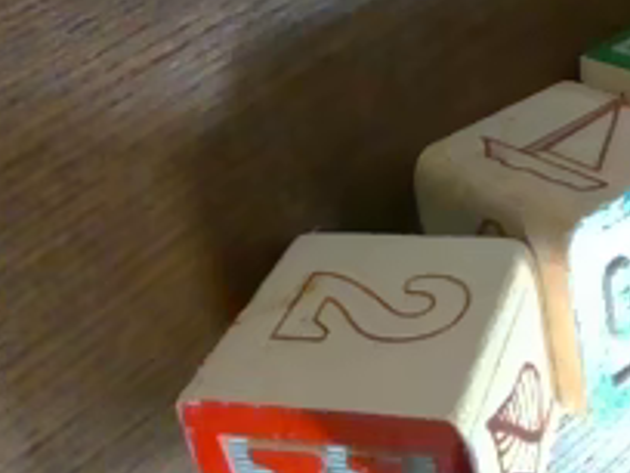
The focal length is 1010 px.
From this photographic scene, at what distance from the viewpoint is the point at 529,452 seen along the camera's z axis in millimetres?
110

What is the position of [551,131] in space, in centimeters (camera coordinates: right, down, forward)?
(3.1, -1.4, 12.7)

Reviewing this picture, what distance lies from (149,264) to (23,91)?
0.03 m

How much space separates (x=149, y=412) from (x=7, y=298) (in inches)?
0.92

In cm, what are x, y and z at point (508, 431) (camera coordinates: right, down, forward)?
(2.0, 2.0, 10.5)

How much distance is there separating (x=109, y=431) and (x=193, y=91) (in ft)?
0.14

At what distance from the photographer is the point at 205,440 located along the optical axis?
0.11 meters

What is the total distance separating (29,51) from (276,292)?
0.121 ft

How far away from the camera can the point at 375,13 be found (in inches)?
4.86

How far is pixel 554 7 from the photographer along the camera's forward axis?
0.450ft

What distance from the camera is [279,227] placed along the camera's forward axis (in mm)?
127

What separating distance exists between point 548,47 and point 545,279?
4.2 cm

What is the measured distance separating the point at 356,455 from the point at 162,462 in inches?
1.39

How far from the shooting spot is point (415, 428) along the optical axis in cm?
9.8

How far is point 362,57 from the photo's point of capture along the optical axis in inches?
4.90

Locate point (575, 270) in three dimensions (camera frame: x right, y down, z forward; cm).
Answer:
(2.9, 0.4, 11.0)

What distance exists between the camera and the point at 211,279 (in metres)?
0.12

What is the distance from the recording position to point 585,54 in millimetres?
138
